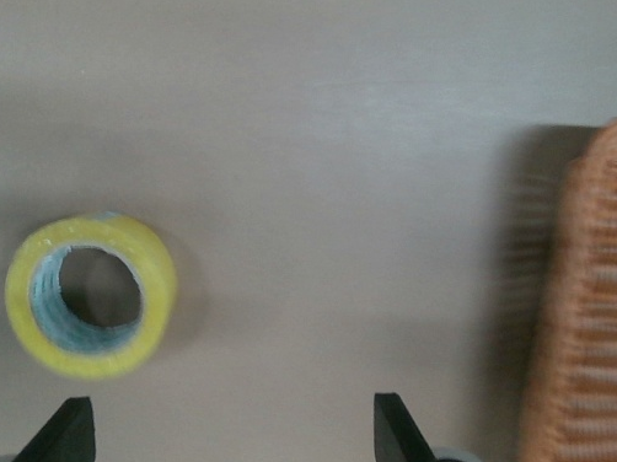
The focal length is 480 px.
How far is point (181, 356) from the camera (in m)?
0.368
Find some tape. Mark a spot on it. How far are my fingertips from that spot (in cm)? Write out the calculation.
Where the fingertips would meet: pixel (234, 403), depth ≈ 16.4 cm
Tape: pixel (75, 348), depth ≈ 32.3 cm
Ahead = object depth − fingertip depth = 32.3 − 16.4 = 15.9 cm
Right of the fingertips ≈ -11.9 cm
Down from the fingertips ≈ 2.1 cm
Straight-line distance = √(ahead² + right² + down²) = √(15.9² + (-11.9)² + 2.1²) = 20.0 cm
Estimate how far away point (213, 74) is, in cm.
33.9
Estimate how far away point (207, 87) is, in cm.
34.0
